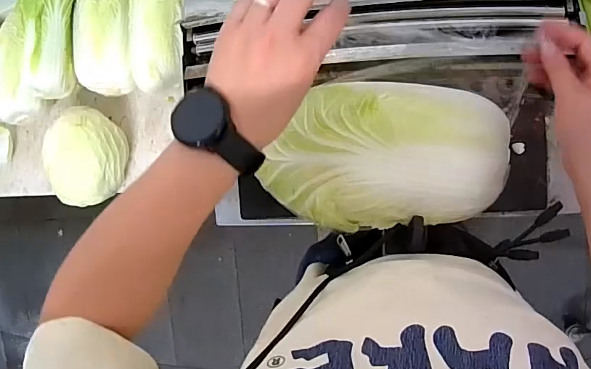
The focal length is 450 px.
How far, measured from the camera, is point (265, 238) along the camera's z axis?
154.7 centimetres

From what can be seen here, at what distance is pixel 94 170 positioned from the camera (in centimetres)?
70.2

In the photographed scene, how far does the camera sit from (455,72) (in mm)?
450

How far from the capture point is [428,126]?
384 mm

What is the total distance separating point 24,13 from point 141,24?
23.9cm

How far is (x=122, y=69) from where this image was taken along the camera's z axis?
0.678m

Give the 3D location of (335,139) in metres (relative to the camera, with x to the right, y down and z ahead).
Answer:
(0.036, -0.040, 0.396)

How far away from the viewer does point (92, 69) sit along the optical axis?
2.232 ft

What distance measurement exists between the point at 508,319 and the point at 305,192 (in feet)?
0.740

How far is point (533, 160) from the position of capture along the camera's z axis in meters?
0.483

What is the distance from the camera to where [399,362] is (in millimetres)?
253

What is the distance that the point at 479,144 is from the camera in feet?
1.275

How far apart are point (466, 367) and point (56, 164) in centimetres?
71.0

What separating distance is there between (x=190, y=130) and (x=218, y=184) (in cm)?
4.9

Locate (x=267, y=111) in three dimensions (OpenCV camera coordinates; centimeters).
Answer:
(-2.1, -5.2, 31.9)

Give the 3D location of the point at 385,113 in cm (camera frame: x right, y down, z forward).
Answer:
(7.8, -6.2, 38.1)
